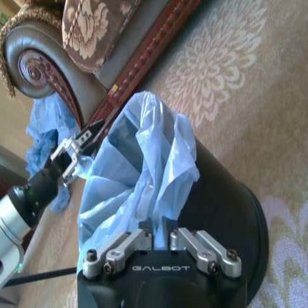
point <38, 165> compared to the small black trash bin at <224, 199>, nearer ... small black trash bin at <224, 199>
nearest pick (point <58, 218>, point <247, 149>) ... point <247, 149>
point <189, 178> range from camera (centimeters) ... 22.3
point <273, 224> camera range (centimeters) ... 38.8
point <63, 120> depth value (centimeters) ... 135.0
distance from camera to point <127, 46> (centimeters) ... 89.1
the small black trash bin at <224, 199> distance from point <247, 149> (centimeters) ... 18.3
